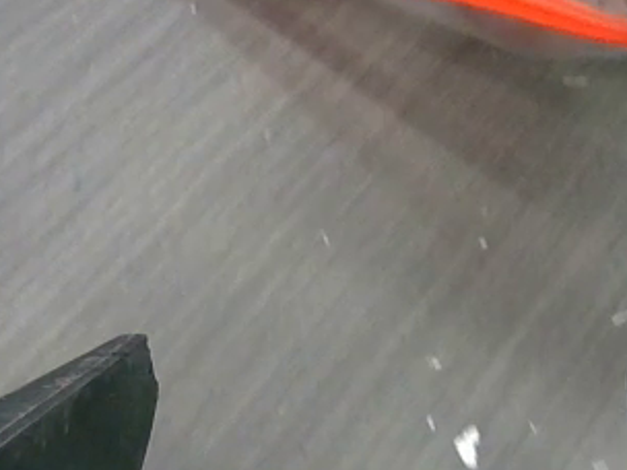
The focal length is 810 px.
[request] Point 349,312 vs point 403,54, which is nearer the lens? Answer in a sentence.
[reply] Point 349,312 is the nearer one.
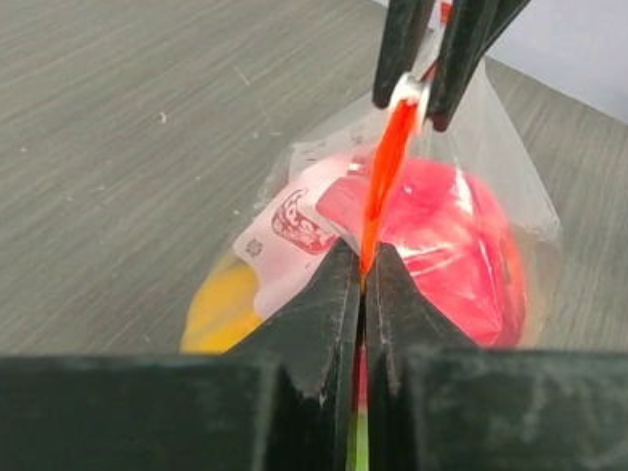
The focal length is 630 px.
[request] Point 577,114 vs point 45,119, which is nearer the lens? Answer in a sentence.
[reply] Point 45,119 is the nearer one.
